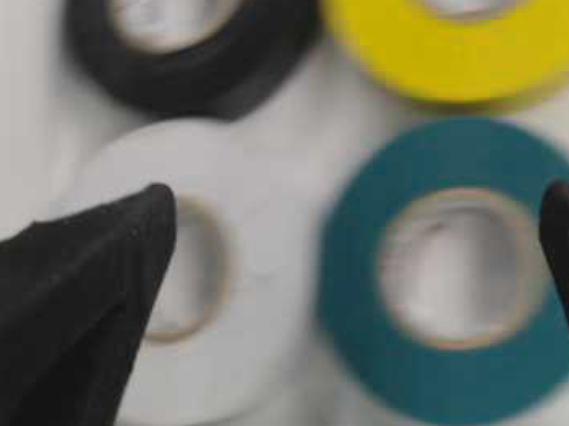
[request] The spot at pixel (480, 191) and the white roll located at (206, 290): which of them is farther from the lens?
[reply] The white roll located at (206, 290)
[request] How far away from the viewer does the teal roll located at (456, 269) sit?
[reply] Around 24.8 centimeters
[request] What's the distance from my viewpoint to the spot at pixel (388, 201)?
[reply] Around 24.2 centimeters
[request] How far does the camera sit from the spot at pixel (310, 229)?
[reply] Around 26.4 centimeters
